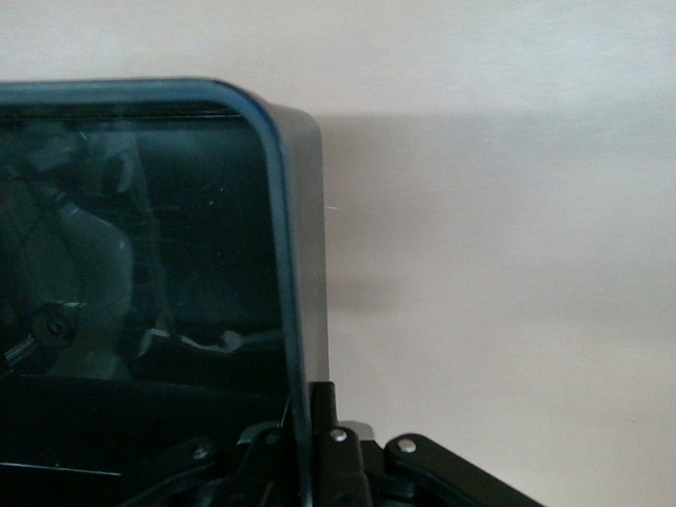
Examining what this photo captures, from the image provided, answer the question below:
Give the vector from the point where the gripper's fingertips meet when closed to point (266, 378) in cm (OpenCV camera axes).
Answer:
(-3.0, 0.8, 6.1)

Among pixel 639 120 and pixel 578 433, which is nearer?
pixel 639 120

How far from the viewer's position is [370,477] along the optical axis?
0.350ft

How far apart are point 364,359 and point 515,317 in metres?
0.107

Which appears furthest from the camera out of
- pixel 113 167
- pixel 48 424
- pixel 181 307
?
pixel 48 424

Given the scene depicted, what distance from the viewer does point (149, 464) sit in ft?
0.346

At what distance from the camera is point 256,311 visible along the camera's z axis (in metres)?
0.211

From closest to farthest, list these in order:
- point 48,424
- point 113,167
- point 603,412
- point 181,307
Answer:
point 113,167, point 181,307, point 48,424, point 603,412

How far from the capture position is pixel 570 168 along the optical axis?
234 mm

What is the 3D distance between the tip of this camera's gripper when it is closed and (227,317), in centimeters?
7.5

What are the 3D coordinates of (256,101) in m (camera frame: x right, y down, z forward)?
(-0.018, -0.032, 0.086)

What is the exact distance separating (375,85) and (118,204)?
150mm

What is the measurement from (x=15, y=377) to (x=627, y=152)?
0.375 meters

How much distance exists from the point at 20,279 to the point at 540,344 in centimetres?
31.6

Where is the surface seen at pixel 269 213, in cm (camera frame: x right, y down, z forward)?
(-3.3, -1.9, 19.0)

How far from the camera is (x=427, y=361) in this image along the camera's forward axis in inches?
11.44

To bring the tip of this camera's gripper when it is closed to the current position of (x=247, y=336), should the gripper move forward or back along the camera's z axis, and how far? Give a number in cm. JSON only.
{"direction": "forward", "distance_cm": 5.4}

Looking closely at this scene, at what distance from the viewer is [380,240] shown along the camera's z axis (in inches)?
10.39

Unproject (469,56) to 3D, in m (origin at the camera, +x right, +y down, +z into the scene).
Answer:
(0.070, -0.108, 0.220)

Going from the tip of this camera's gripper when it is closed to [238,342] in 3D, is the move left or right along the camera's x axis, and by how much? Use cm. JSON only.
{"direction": "left", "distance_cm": 4.4}

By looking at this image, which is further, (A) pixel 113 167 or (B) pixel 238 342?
(B) pixel 238 342

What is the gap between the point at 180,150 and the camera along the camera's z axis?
0.183m

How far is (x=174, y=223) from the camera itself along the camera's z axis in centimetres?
19.7

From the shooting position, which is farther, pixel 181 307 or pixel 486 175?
pixel 486 175

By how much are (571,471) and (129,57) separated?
0.416 m

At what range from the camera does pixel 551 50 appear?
21.4 centimetres

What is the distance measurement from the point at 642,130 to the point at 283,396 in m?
0.250
